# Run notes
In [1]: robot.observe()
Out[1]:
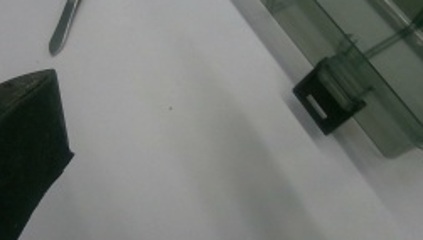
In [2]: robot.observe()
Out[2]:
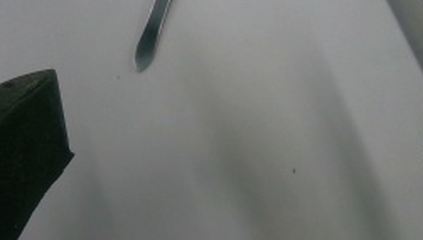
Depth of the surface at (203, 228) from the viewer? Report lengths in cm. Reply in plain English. From the viewpoint of this photo, the surface at (203, 228) is 13.8 cm away.
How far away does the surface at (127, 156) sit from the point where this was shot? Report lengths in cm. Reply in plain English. Relative to the camera, the surface at (127, 156) sits at a depth of 14.1 cm.
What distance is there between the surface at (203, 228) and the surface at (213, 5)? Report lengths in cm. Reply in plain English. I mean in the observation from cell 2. As the crow flies, the surface at (203, 228) to the surface at (213, 5) is 8.4 cm.
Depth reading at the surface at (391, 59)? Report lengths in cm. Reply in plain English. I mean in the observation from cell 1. The estimated depth of the surface at (391, 59) from the camera is 18.4 cm.
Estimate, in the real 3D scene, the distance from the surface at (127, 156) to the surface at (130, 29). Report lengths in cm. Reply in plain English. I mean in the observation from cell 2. distance from the surface at (127, 156) to the surface at (130, 29) is roughly 4.9 cm
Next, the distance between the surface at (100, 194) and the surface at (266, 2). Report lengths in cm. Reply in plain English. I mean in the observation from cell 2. The Euclidean distance from the surface at (100, 194) to the surface at (266, 2) measures 9.6 cm.
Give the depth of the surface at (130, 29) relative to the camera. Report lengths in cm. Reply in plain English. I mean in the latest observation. The depth at the surface at (130, 29) is 14.1 cm.
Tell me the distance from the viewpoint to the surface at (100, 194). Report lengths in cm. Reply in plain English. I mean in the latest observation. In camera coordinates, the surface at (100, 194) has a depth of 14.1 cm.
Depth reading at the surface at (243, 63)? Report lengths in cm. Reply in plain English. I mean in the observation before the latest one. The image puts the surface at (243, 63) at a depth of 18.6 cm.
